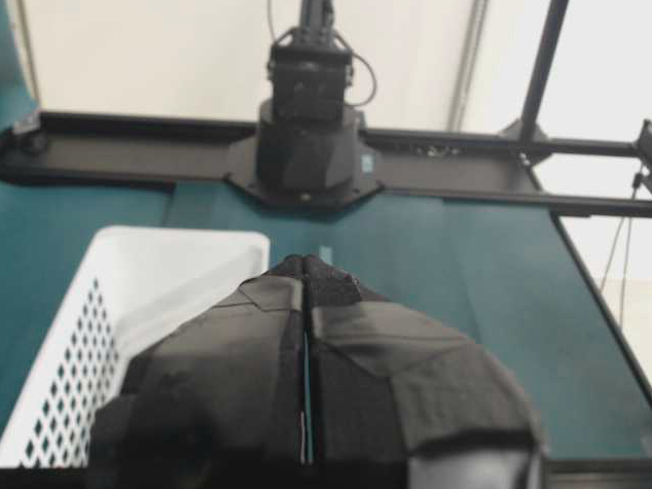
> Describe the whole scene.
A gripper wrapped in black tape points out over a teal work surface, with a white plastic basket on the left. Across the surface, a black robot arm base is mounted on a dark metal frame, with pale walls behind it.
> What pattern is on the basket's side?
Diamond-shaped holes
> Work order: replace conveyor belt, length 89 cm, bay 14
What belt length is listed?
The listed belt length is 89 cm.
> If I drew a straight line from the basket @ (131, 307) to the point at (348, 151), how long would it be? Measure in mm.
362 millimetres
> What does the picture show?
A black taped gripper is held over a teal table with a white basket and a black robot base mounted on a metal frame.
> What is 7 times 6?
7 times 6 is 42.
